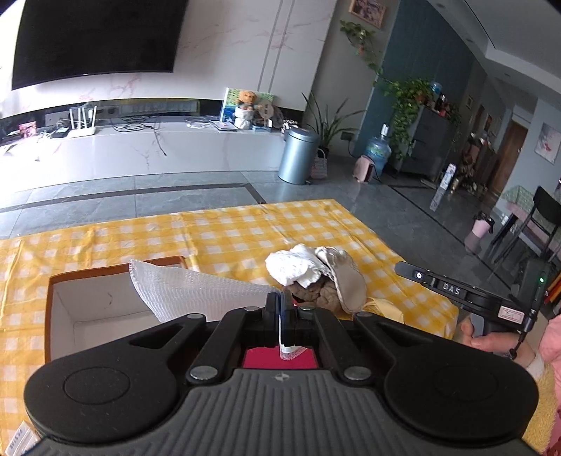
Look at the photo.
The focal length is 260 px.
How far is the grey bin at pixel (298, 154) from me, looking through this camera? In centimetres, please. About 179.3 centimetres
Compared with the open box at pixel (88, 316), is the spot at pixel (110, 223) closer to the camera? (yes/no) No
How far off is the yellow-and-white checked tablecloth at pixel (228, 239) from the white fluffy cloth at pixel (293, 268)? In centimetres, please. About 19.5 centimetres
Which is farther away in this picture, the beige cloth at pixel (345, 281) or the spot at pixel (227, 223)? The spot at pixel (227, 223)
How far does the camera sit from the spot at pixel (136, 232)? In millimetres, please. About 516 millimetres
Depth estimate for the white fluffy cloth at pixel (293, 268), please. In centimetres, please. About 44.8 centimetres
